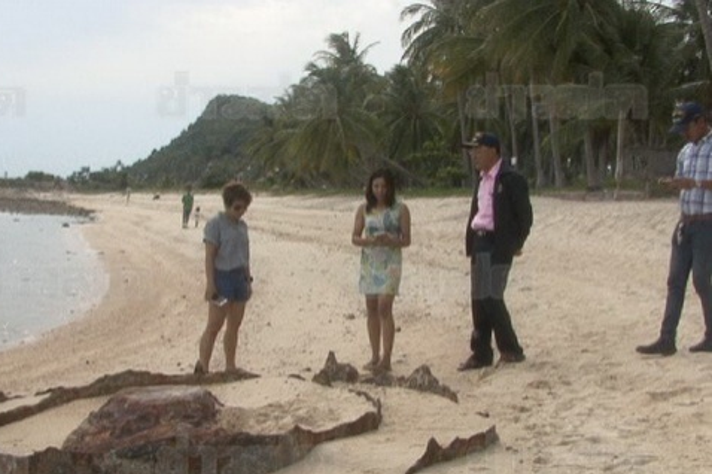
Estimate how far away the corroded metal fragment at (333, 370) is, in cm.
639.1
